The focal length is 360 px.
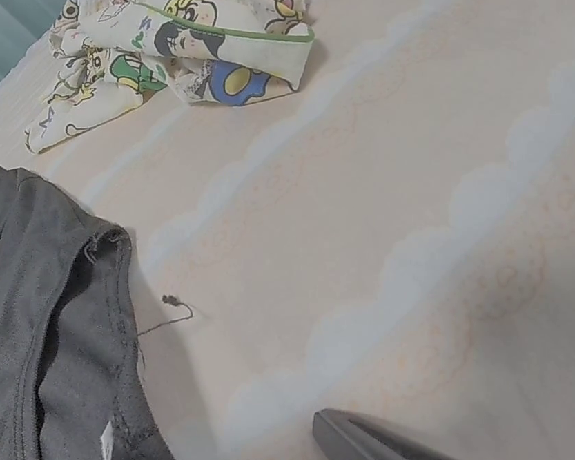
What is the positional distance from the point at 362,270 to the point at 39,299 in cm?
14.5

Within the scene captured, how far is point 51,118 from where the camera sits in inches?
9.47

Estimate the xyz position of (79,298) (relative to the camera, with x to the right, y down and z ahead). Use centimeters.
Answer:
(-8.8, 3.0, 13.4)

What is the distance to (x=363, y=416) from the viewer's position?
0.282 ft

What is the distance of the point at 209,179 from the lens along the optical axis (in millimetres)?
153

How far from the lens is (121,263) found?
0.453 ft

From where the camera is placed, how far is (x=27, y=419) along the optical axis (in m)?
0.106

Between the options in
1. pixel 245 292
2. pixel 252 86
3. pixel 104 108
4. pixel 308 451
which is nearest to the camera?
pixel 308 451

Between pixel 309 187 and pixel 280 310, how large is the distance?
0.046 metres

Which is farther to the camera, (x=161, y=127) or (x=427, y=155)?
(x=161, y=127)

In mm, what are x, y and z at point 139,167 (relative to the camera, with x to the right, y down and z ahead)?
(-77, -35, 180)

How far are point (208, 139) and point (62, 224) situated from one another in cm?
9.0

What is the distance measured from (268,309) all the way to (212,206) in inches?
2.07

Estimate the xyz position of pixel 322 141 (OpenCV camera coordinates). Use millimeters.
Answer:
(14, -33, 141)

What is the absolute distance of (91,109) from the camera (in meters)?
0.226

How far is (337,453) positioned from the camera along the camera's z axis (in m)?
0.079

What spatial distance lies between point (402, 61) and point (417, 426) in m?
0.132

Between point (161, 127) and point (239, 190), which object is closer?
point (239, 190)

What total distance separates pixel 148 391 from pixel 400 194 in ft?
0.337

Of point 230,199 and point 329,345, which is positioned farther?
point 230,199

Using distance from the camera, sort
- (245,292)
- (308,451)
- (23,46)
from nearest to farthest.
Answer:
(308,451)
(245,292)
(23,46)

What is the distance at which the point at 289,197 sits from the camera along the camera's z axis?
132 millimetres

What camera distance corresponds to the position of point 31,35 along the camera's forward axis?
1.019m
